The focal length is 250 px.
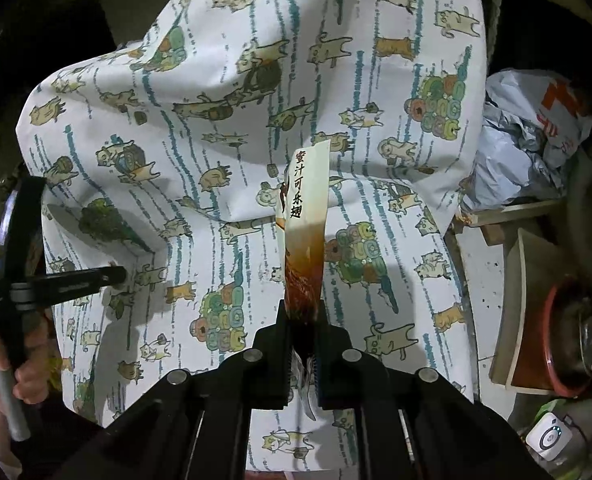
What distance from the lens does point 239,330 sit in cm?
23.7

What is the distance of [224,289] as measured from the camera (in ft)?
0.86

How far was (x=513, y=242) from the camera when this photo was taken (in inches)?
14.95

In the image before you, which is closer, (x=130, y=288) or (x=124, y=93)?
(x=124, y=93)

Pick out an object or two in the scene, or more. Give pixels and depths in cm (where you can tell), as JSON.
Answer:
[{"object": "wooden board", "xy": [520, 310]}, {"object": "tall printed food wrapper", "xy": [306, 220], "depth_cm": 9.5}, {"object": "red-rimmed pot", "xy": [561, 333]}]

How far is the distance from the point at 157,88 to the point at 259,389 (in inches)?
7.80

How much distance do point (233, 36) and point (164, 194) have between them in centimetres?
17.2

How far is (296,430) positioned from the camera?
175mm

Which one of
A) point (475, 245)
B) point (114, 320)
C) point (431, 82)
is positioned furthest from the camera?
point (475, 245)

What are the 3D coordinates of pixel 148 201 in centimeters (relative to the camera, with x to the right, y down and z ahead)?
(-16.4, -4.4, 23.9)

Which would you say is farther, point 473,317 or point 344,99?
point 473,317

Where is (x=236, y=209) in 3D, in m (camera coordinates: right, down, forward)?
(-0.066, -0.034, 0.269)

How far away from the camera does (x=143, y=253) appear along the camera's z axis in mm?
297

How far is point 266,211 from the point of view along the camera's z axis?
274 mm

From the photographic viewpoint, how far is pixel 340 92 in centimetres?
21.9

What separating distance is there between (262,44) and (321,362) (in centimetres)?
18.9

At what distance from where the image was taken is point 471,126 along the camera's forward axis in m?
0.20

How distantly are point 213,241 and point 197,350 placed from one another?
5.29 inches
